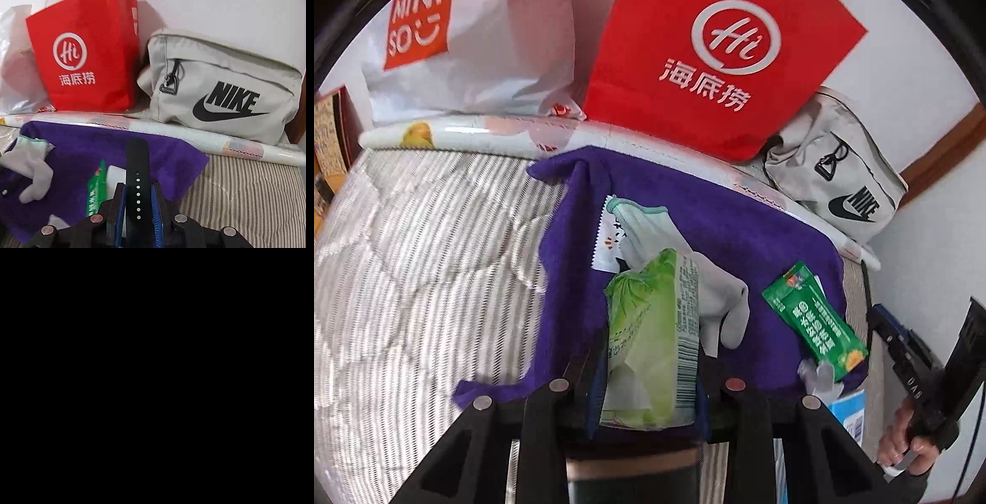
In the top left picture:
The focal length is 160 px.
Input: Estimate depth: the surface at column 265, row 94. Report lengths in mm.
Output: 230 millimeters
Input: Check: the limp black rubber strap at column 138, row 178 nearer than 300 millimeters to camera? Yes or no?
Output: yes
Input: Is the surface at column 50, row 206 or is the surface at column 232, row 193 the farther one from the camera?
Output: the surface at column 232, row 193
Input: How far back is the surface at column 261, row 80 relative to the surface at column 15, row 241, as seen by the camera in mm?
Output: 108 millimeters
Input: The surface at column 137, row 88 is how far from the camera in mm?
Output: 356 millimeters
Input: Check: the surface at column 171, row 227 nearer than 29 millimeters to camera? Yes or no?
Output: no
